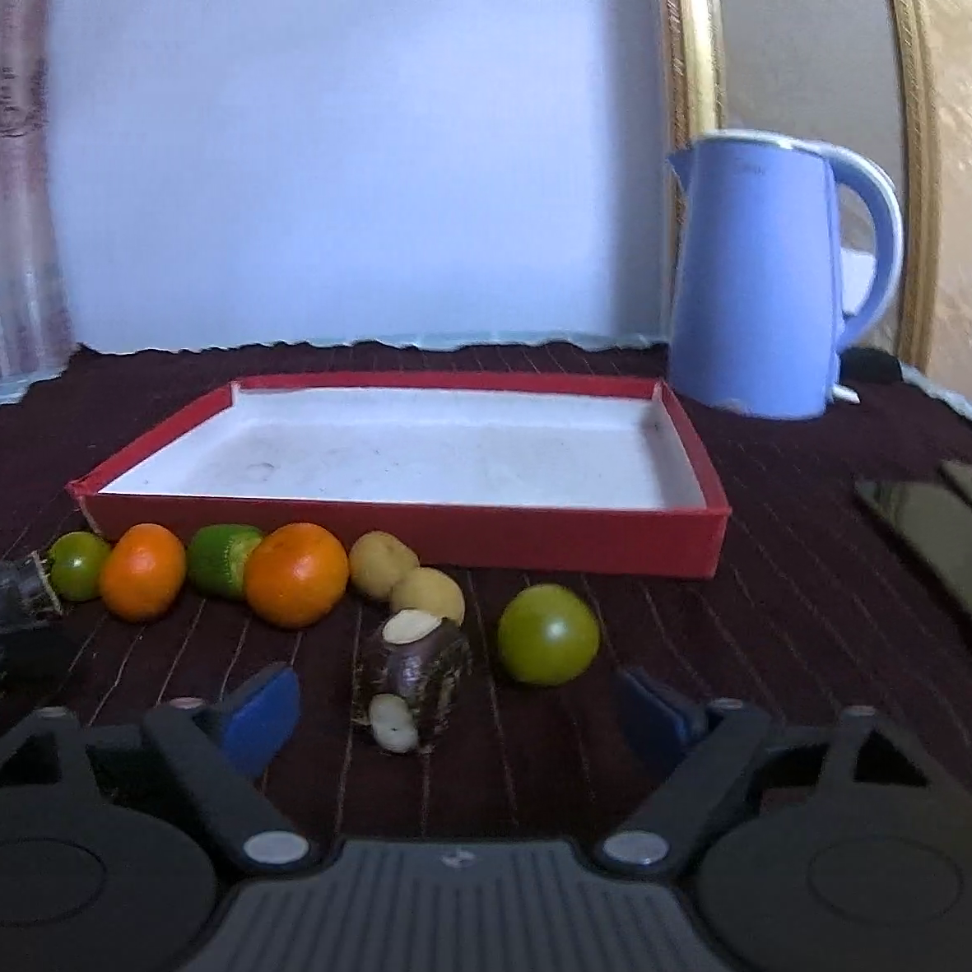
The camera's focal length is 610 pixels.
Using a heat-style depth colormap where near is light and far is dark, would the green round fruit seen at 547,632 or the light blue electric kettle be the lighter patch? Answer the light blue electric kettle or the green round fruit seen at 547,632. the green round fruit
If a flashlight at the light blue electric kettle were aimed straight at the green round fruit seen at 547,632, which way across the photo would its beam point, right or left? left
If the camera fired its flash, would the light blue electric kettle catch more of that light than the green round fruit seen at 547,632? no
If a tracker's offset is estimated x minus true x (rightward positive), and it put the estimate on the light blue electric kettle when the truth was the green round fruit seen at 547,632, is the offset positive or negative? positive
